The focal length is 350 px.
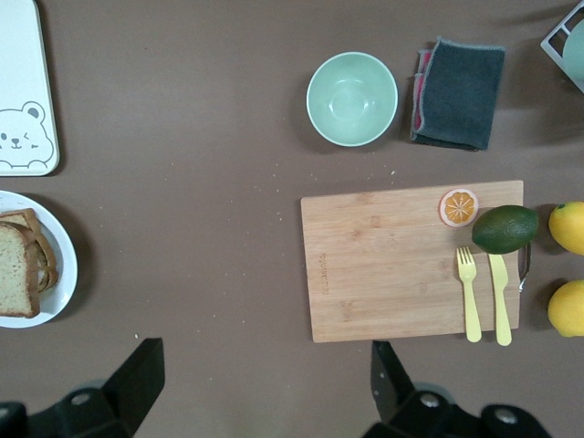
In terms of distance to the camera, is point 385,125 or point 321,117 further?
point 321,117

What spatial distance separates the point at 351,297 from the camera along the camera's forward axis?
1.832ft

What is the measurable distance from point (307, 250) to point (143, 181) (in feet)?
0.92

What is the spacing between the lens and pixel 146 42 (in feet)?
1.69

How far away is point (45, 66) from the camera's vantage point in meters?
0.52

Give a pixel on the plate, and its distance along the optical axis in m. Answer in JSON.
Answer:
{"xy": [64, 264], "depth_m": 0.563}

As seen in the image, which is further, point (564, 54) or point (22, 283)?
point (22, 283)

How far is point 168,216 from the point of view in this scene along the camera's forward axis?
562 mm

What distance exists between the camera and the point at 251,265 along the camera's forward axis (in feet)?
1.87

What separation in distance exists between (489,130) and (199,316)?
0.53 metres

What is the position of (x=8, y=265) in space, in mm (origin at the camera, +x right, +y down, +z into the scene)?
(-425, 68, 520)

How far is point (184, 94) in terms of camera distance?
0.53 meters

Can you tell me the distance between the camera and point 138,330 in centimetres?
60.3

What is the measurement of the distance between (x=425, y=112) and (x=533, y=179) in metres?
0.20

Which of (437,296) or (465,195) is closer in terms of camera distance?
(465,195)

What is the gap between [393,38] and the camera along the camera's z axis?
1.639ft

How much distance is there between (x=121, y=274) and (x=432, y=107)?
0.55 metres

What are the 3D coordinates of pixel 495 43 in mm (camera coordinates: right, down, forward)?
(284, -251, 495)
